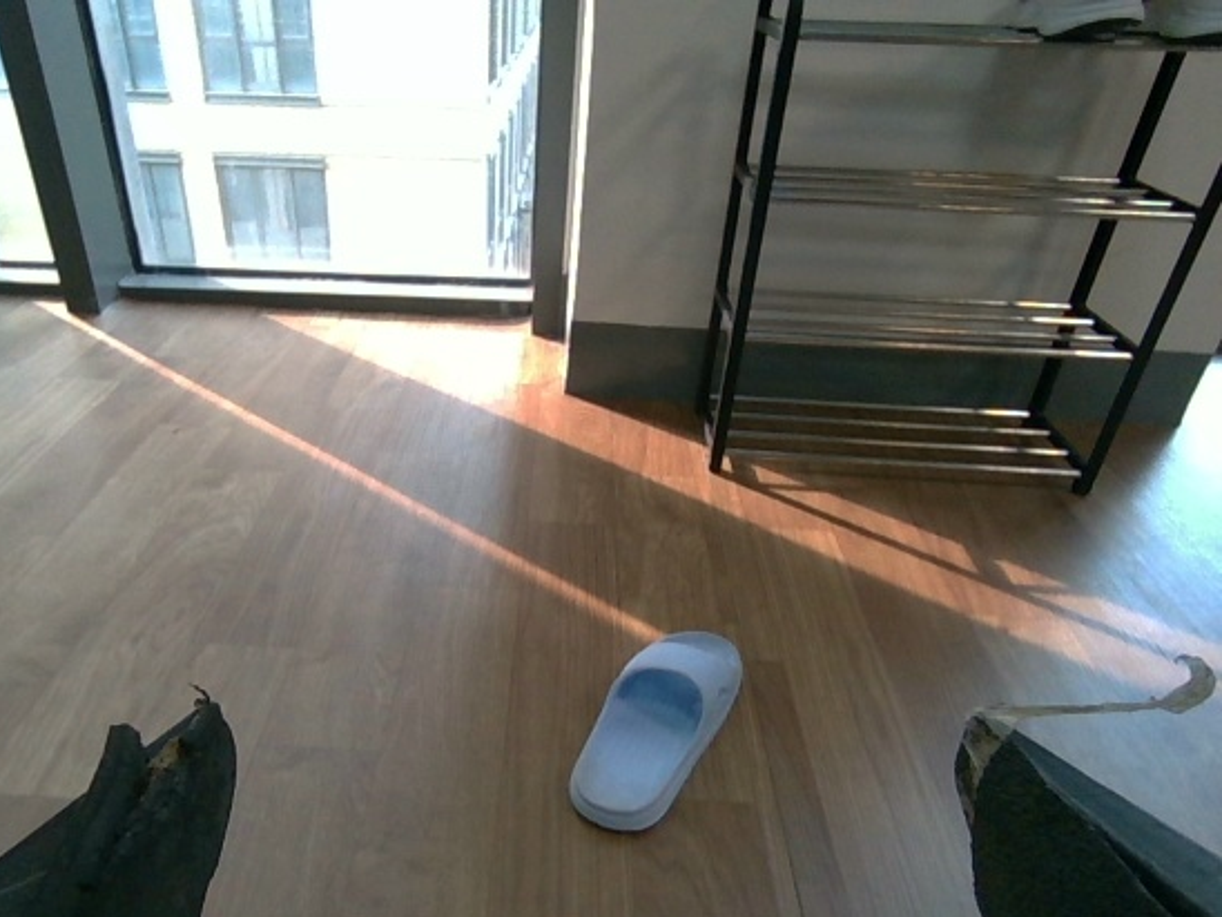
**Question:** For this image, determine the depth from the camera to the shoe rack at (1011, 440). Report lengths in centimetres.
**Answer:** 125 cm

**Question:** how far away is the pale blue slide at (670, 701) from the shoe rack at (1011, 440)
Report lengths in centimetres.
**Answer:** 81 cm

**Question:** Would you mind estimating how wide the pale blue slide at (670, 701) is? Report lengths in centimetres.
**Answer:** 9 cm

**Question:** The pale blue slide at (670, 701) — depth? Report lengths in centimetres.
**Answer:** 75 cm

